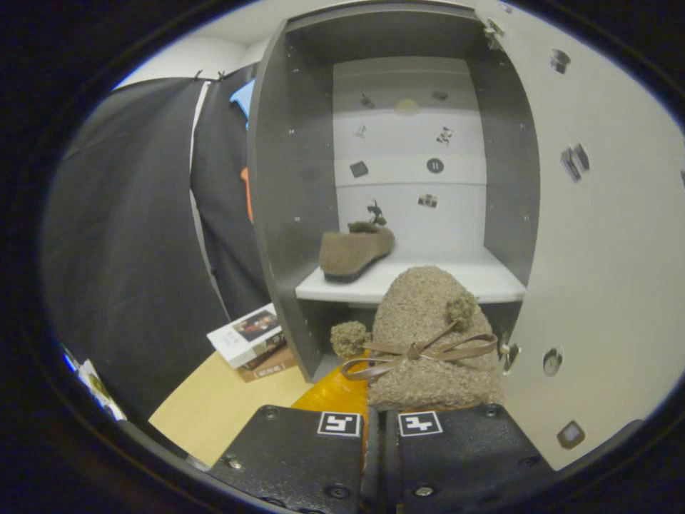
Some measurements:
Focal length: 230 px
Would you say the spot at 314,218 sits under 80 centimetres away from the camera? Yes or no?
Yes.
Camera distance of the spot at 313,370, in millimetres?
About 401 millimetres.
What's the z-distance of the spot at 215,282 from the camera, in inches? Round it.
About 39 inches.
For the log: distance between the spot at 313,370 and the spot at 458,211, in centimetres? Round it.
About 48 centimetres.
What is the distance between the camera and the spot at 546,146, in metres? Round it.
About 0.16 metres.
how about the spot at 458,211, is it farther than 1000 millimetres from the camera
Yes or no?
No.
